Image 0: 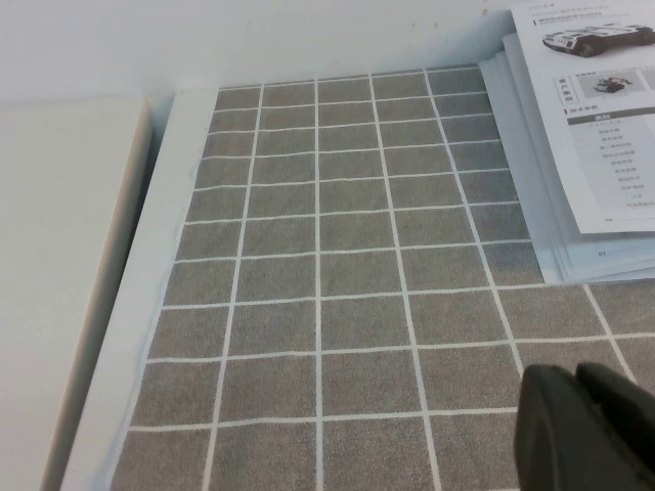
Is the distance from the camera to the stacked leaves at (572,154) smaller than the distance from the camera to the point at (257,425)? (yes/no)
No.
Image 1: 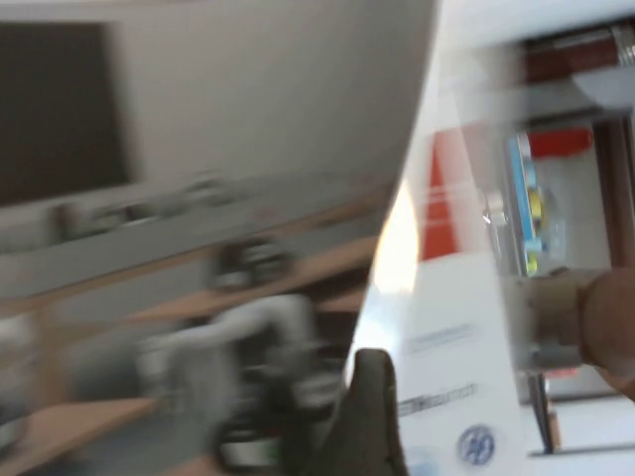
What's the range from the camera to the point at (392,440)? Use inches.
The range from the camera to the point at (392,440) is 3.2 inches.
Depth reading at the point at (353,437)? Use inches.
The point at (353,437) appears at a camera distance of 3.2 inches.
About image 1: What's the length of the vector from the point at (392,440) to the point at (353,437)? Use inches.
Measured in 3D, the distance from the point at (392,440) to the point at (353,437) is 0.2 inches.
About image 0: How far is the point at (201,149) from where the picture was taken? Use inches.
The distance from the camera to the point at (201,149) is 20.1 inches.
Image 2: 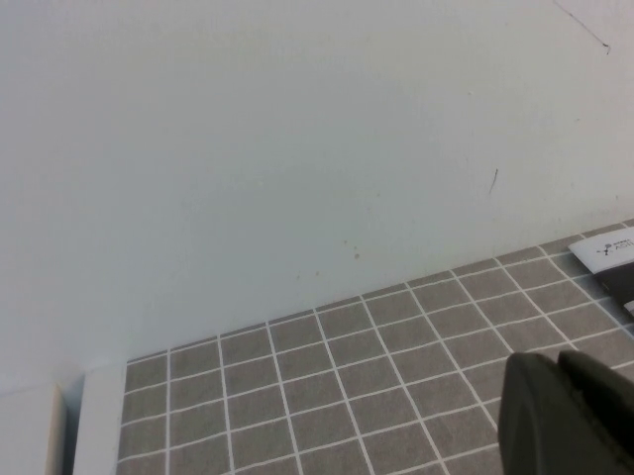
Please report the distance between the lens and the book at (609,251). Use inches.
The book at (609,251) has a depth from the camera of 25.3 inches.
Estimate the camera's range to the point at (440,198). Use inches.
Looking through the camera, the point at (440,198) is about 24.0 inches away.
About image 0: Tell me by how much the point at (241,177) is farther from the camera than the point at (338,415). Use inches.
The offset in depth of the point at (241,177) relative to the point at (338,415) is 6.9 inches.
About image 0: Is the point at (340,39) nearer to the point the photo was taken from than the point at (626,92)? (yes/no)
No.
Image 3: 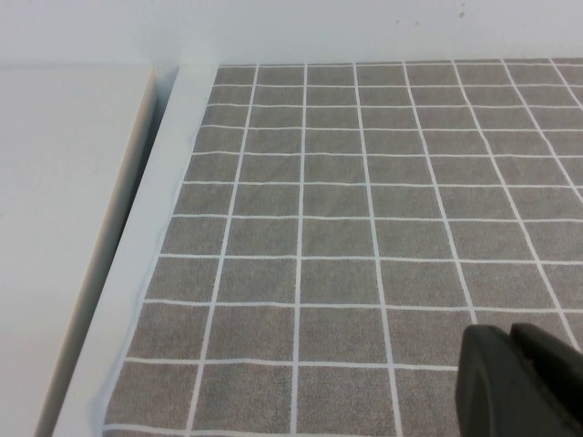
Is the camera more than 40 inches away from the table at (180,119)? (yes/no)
No.
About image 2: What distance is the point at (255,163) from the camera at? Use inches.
The camera sees the point at (255,163) at a depth of 21.1 inches.
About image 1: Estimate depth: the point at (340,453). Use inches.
The distance from the camera to the point at (340,453) is 3.0 inches.
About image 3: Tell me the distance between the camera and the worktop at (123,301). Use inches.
Measured from the camera, the worktop at (123,301) is 13.2 inches away.
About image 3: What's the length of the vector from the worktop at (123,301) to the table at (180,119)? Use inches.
The segment joining the worktop at (123,301) and the table at (180,119) has a length of 8.9 inches.
